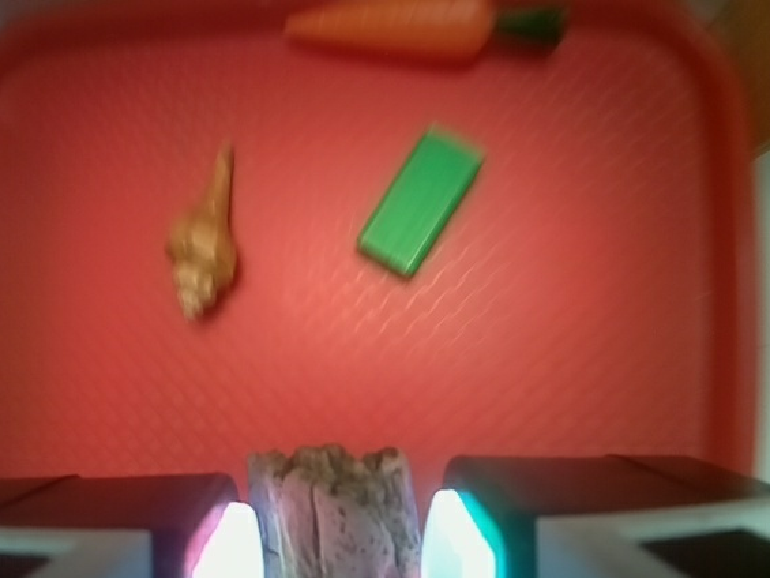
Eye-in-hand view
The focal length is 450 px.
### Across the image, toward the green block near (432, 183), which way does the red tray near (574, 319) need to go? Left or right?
left

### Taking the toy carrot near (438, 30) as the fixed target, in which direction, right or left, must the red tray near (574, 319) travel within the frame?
left

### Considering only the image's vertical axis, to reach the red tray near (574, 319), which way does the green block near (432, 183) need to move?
down

